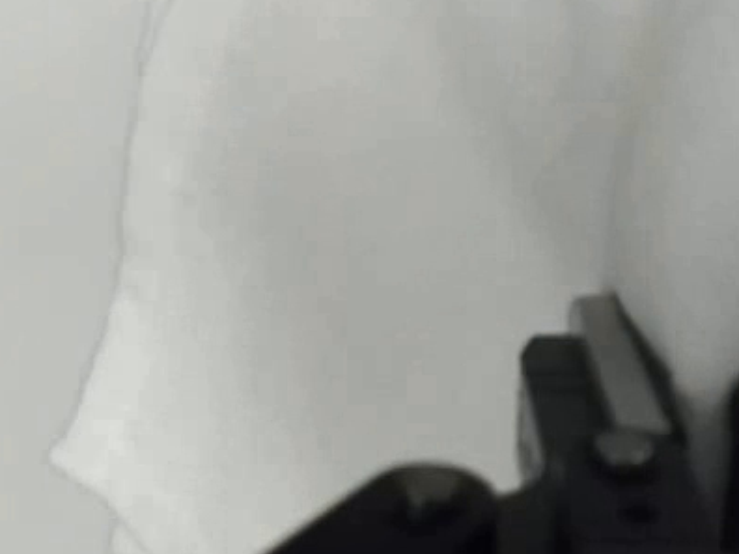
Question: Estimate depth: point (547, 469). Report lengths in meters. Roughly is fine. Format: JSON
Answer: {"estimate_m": 0.14}

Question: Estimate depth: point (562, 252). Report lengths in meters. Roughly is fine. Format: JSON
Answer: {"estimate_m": 0.17}

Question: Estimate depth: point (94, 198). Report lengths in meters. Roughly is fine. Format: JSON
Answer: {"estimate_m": 0.82}

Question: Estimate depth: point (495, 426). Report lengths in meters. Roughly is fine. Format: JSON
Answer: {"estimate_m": 0.18}

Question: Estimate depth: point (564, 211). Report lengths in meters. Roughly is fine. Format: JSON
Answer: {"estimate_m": 0.17}

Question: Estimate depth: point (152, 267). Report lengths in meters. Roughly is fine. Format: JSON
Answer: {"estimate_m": 0.21}

